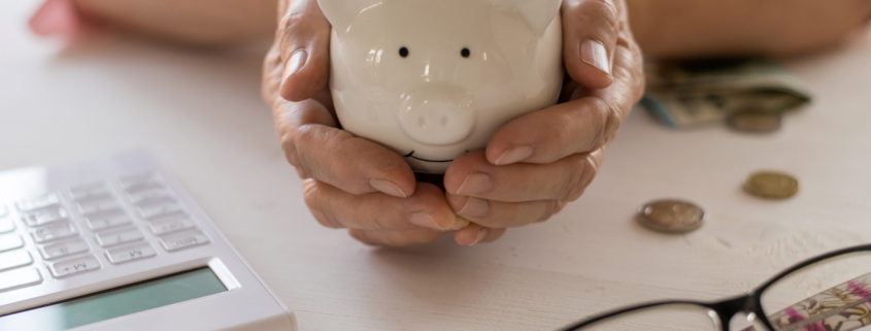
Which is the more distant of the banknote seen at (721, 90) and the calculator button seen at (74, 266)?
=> That would be the banknote.
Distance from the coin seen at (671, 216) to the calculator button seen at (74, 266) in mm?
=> It comes to 215 mm.
